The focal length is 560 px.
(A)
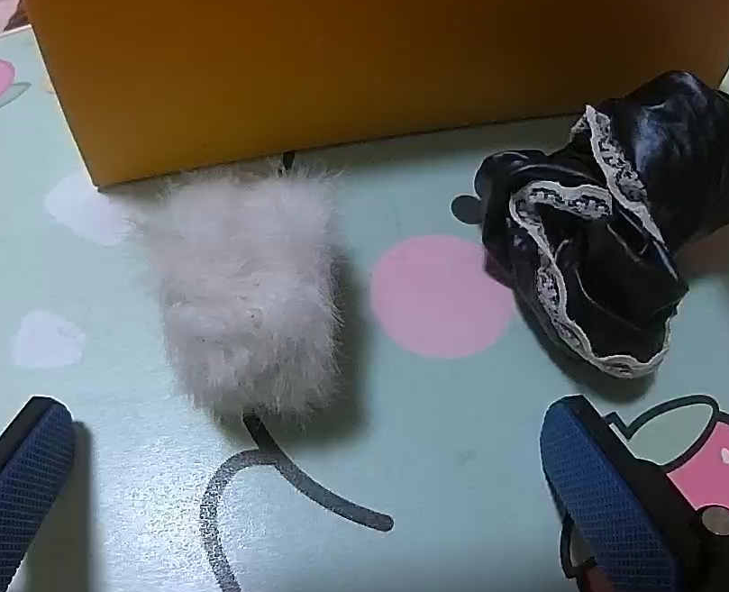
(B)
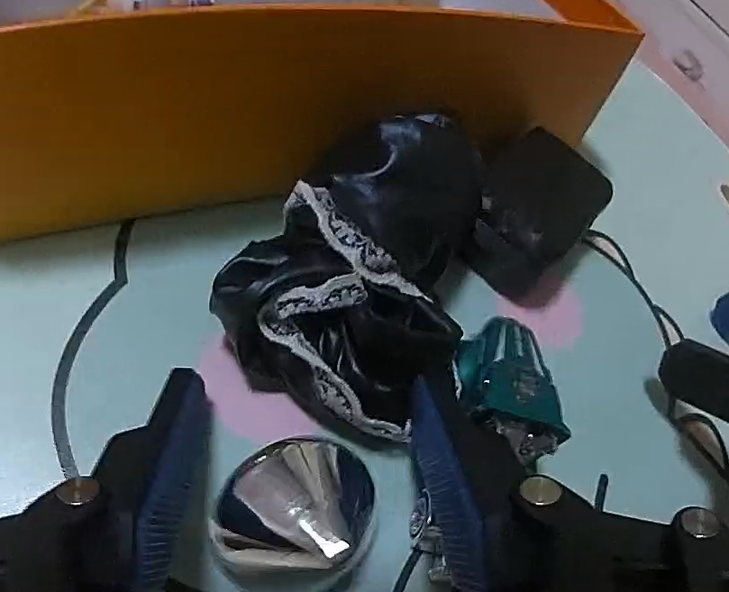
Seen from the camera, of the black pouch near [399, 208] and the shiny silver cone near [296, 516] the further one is the black pouch.
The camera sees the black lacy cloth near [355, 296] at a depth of 11.7 centimetres.
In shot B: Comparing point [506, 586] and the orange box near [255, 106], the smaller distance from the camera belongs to point [506, 586].
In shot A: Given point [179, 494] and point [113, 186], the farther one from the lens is point [113, 186].
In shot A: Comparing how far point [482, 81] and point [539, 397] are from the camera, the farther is point [482, 81].
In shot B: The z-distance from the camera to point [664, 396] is 16.5 centimetres.
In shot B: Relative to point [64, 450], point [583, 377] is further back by 5.3 centimetres.
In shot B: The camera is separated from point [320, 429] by 12.9 centimetres.
